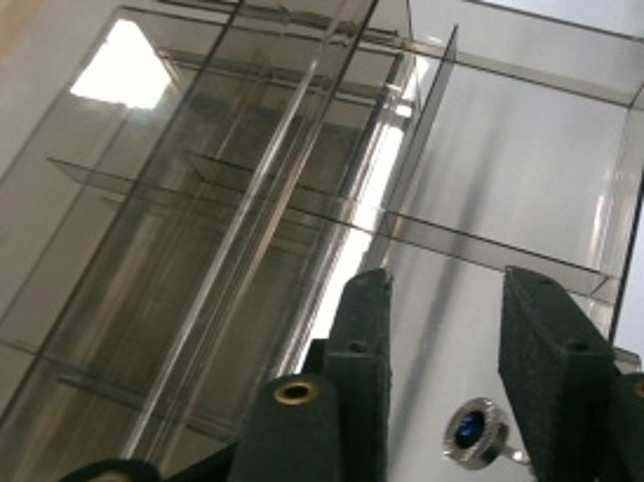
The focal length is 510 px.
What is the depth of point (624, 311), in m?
0.215
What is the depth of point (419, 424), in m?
0.207
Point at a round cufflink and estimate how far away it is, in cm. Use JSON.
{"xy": [475, 436], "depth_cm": 13.1}
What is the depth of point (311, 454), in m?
0.060
